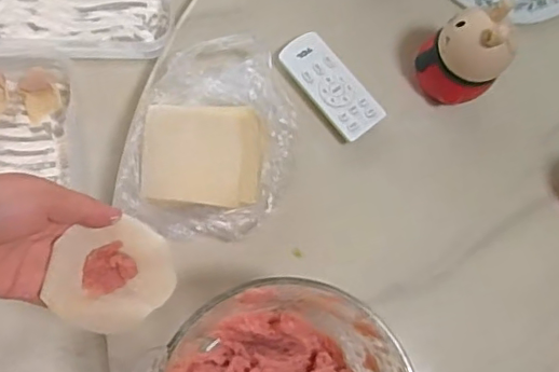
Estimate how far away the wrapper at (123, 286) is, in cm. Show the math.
Opposite edges: (42, 285), (176, 284)
Physical span ≈ 8.6 cm
Span in the image = √((176 − 42)² + (285 − 284)²) = 134 px
Focal length ≈ 610 px
Distance from the camera = focal length × physical span / span in the image = 610 × 8.6 / 134 = 39.1 cm
